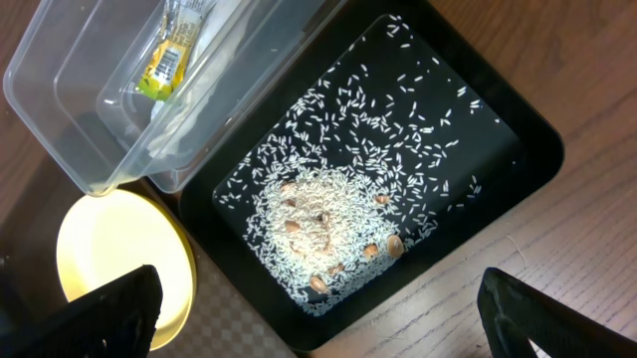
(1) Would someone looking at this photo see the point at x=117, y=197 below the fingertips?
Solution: no
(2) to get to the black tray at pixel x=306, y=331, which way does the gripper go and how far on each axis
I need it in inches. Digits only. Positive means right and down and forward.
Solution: [-0.4, 7.6, 5.9]
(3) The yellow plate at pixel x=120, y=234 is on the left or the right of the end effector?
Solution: left
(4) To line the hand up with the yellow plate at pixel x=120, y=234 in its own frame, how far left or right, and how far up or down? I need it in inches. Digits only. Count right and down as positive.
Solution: [-8.8, 5.5]
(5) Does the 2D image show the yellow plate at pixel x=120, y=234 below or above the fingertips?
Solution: above
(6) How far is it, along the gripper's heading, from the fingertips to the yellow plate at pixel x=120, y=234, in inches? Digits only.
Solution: 9.1
